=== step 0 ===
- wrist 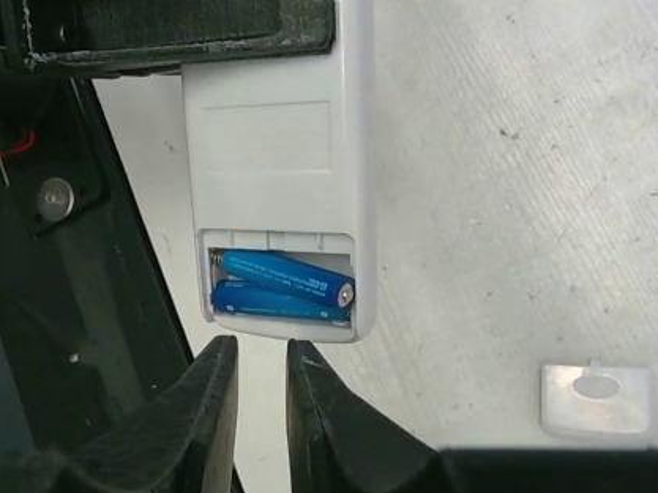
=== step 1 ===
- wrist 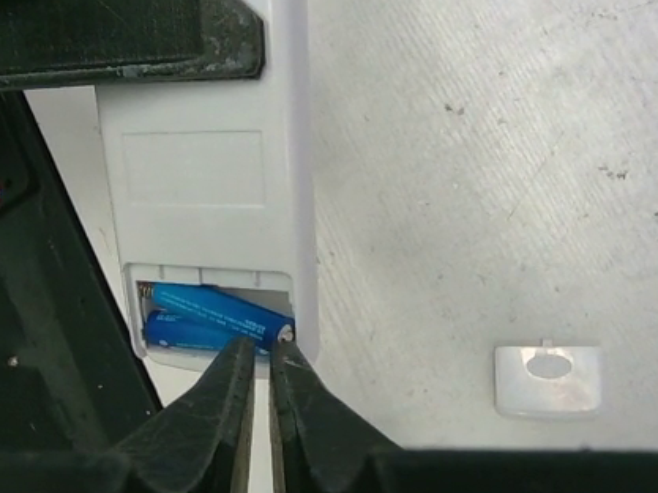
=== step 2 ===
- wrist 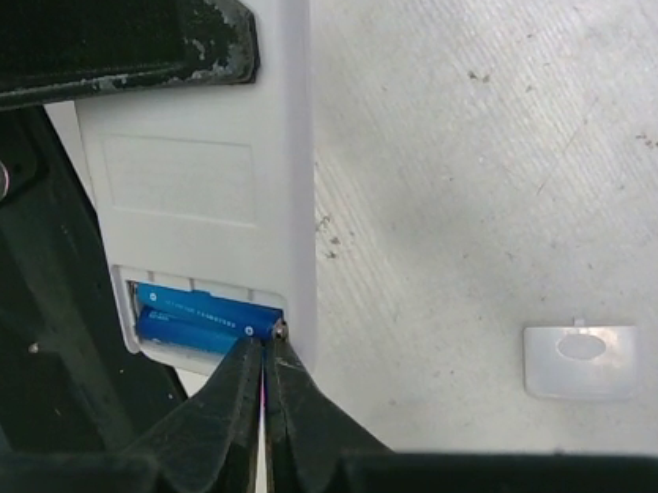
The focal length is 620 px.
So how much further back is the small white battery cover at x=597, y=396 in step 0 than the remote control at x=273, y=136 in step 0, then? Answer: 6 in
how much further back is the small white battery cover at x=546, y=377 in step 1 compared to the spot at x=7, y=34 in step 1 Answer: 6 in
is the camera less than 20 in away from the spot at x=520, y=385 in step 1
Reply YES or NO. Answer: YES
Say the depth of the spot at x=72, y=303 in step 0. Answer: 16 in
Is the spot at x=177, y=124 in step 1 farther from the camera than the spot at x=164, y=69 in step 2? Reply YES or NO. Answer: YES
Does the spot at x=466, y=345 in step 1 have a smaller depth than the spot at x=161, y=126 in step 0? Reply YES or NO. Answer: YES
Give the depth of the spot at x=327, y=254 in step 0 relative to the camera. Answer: 7 in
